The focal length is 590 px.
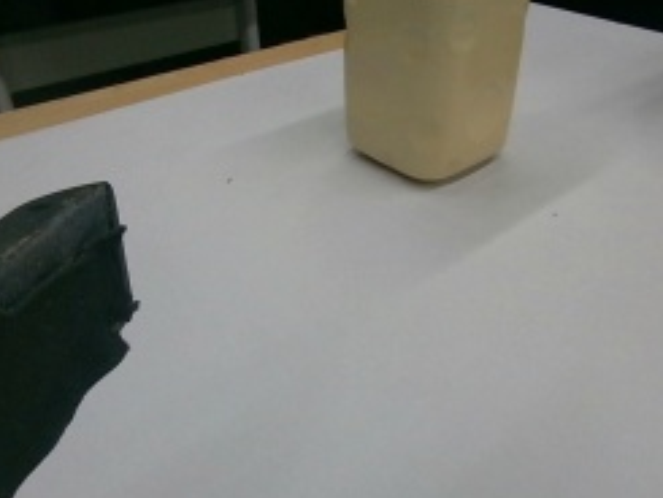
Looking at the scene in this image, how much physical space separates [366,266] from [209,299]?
0.07m

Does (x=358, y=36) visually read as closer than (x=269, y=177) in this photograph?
Yes

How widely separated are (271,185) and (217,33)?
1.67m

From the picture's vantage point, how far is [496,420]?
0.21 meters

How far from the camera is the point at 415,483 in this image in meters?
0.19

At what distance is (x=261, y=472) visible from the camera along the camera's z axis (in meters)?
0.19

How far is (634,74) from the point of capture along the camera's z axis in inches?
19.02

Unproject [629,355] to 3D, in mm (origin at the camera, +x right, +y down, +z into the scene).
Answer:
(120, 43, 229)

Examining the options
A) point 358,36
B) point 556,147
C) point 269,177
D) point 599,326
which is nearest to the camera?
point 599,326

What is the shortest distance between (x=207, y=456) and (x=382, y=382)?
0.219ft

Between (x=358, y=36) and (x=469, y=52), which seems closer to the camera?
(x=469, y=52)

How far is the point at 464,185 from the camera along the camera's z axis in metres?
0.34

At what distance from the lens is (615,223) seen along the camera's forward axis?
30.6 cm

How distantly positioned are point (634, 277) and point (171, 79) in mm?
405

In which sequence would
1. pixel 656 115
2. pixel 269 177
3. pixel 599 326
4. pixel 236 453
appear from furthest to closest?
pixel 656 115, pixel 269 177, pixel 599 326, pixel 236 453

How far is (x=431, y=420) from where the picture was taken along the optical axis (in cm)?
20.8

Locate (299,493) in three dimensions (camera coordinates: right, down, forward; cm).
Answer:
(-1.0, 7.6, 18.7)

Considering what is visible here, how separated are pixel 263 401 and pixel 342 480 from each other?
0.04 metres

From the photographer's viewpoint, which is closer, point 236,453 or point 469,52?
point 236,453

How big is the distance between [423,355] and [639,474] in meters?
0.09

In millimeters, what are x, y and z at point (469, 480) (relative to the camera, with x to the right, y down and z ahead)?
(45, 74, 188)

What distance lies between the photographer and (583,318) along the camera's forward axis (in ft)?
0.81

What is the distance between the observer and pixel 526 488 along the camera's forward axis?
0.607ft
